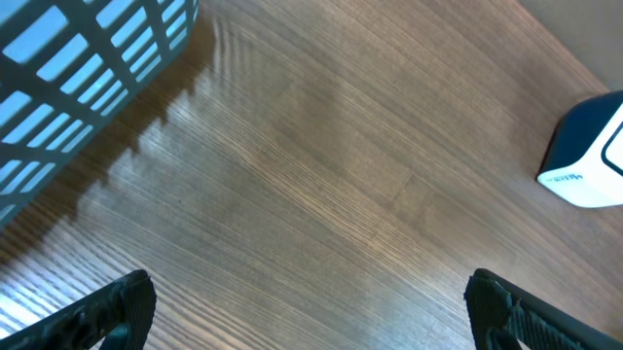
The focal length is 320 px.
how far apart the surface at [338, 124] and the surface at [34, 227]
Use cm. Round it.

It's about 28 cm.

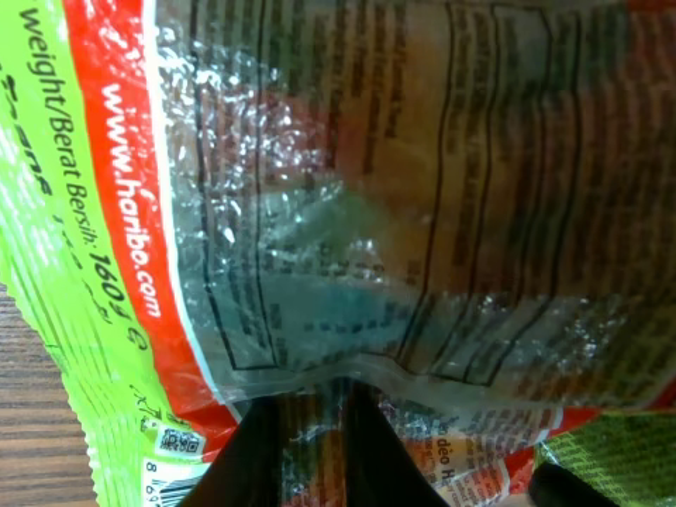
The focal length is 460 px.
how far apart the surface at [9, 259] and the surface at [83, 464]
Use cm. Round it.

It's about 6 cm.

